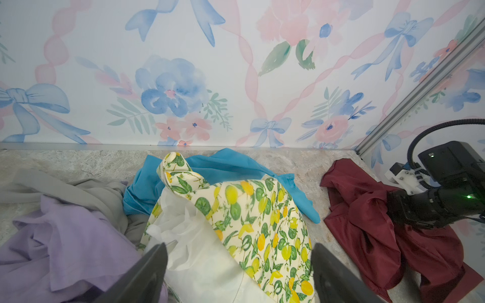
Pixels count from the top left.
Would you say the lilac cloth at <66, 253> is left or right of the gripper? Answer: I'm going with left.
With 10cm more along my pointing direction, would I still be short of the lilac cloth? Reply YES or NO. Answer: NO
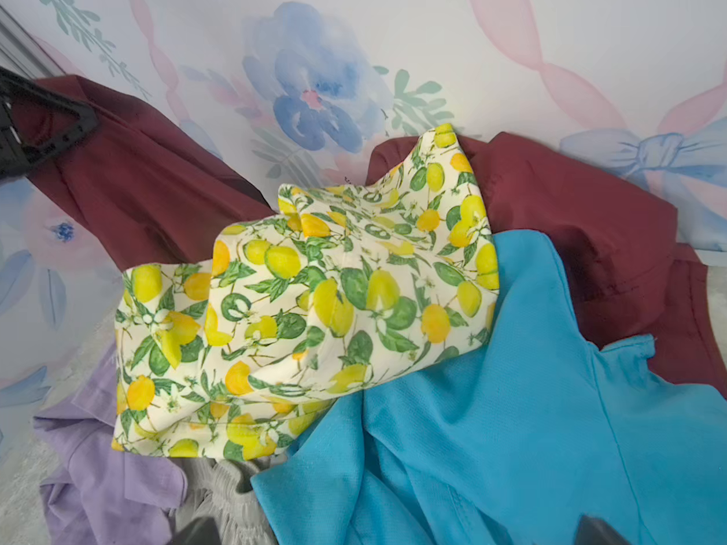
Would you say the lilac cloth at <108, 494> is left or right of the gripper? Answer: I'm going with left.
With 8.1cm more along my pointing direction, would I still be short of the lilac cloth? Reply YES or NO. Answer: YES
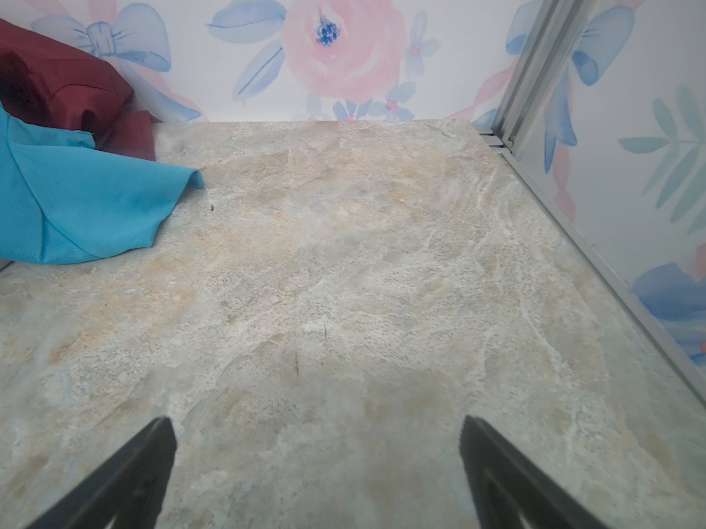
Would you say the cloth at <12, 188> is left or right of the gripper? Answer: I'm going with left.
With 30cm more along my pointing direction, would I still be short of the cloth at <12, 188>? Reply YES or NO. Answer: NO
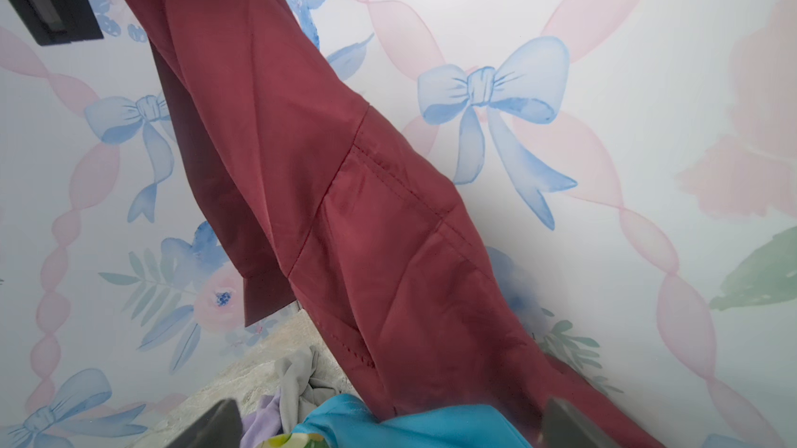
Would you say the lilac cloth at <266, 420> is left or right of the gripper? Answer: I'm going with left.
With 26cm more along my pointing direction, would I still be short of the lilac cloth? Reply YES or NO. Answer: NO
